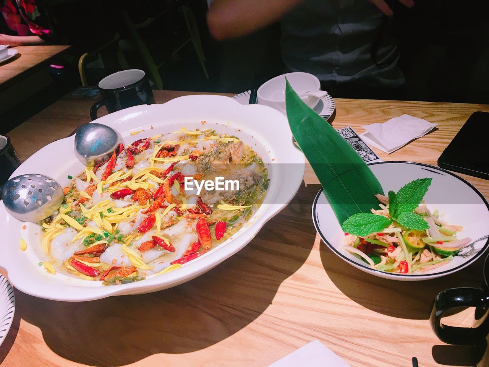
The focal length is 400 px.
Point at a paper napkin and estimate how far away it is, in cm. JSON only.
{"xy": [396, 132], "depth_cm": 59.8}
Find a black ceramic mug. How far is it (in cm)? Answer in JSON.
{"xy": [123, 91], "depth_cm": 65.5}
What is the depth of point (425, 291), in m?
0.412
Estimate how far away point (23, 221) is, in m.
0.494
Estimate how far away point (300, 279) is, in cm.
44.6
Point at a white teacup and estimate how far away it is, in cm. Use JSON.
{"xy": [298, 85], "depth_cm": 70.3}
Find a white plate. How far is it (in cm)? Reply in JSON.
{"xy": [319, 109], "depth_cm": 66.4}
